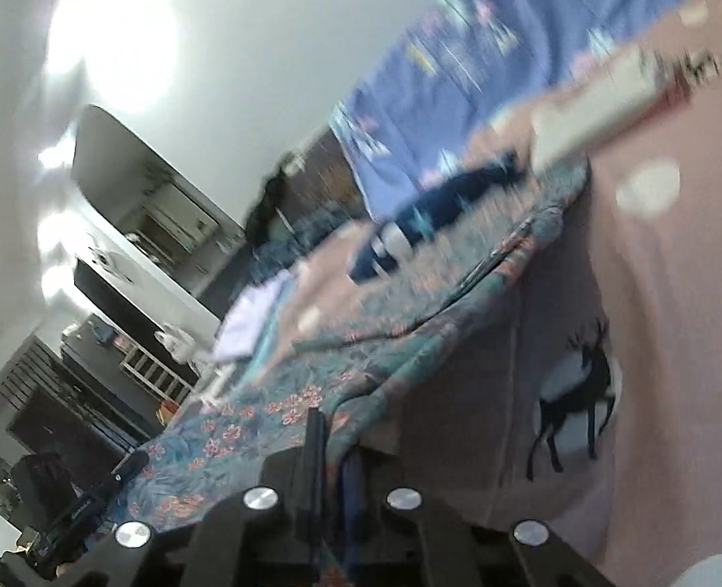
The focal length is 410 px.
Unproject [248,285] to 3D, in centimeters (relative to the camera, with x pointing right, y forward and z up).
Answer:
(-41.7, 149.6, 3.2)

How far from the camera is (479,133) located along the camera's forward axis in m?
0.865

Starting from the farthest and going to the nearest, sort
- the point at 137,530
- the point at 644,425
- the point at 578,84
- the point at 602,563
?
1. the point at 578,84
2. the point at 644,425
3. the point at 602,563
4. the point at 137,530

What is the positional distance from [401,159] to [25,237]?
3540mm

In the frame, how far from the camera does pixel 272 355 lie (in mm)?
993

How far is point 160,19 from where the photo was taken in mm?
1483

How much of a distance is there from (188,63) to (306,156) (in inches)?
32.70

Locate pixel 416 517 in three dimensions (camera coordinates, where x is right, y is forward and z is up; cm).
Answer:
(1.2, 7.2, -4.4)

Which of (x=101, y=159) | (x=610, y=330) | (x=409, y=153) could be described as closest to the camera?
(x=610, y=330)

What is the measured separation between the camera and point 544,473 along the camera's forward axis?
0.216m

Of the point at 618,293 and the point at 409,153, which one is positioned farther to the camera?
the point at 409,153

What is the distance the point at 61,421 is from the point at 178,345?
2669 millimetres

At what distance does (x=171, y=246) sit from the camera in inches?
165.18

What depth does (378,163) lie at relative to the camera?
1340mm

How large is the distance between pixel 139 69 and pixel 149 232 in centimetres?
265.4

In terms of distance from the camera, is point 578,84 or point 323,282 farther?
point 323,282

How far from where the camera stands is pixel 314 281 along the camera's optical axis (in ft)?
3.501

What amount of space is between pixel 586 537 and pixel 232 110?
6.590 feet

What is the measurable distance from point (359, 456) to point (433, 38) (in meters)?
1.297

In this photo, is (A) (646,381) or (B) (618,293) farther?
(B) (618,293)

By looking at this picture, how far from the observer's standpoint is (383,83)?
1246 millimetres

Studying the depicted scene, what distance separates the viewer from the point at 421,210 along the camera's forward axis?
0.690 metres

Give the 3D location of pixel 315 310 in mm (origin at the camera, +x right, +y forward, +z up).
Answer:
(-112, 1010, -42)
